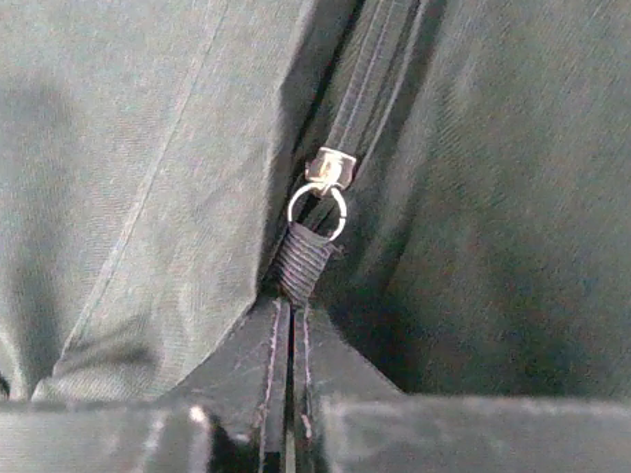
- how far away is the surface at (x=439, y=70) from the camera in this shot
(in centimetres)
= 14.0
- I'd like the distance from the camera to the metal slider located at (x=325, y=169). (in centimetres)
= 13.7
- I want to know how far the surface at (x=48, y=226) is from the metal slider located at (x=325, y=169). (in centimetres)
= 10.2
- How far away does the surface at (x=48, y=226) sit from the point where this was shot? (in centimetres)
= 18.8
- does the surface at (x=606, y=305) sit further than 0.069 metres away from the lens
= yep
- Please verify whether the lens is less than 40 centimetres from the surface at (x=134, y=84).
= yep
